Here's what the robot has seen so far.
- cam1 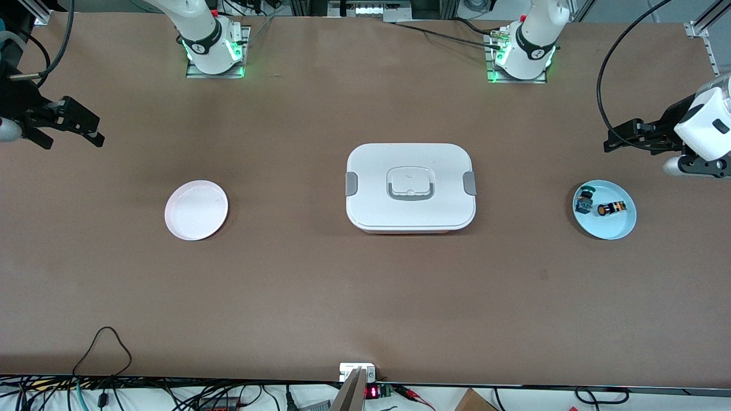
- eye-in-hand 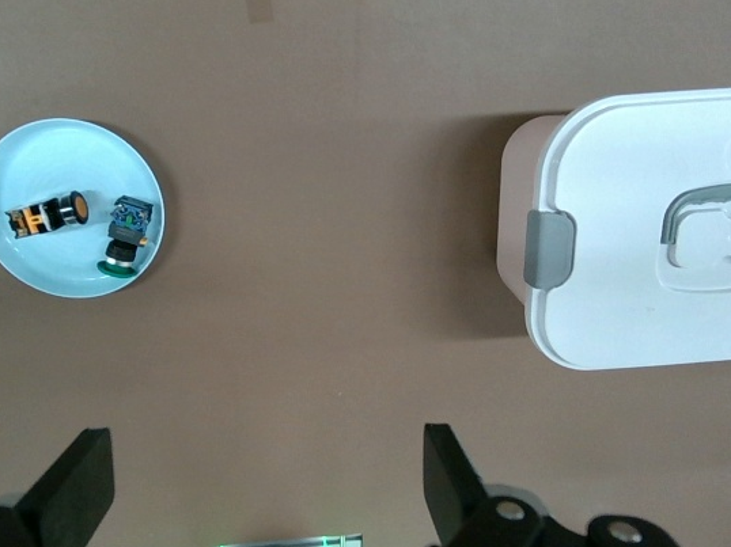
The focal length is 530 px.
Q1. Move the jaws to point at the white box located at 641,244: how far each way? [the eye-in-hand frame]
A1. Move 11.1 inches to the right and 1.3 inches up.

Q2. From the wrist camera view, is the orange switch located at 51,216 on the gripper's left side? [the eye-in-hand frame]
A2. yes

